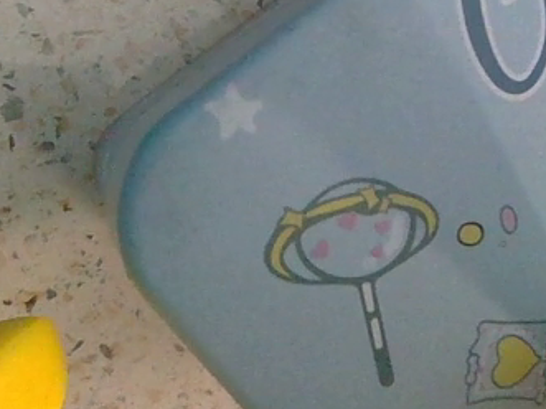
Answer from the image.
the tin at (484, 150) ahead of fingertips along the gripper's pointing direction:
0.2 inches.
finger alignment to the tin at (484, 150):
Right: 0.8 inches / up: 1.2 inches.
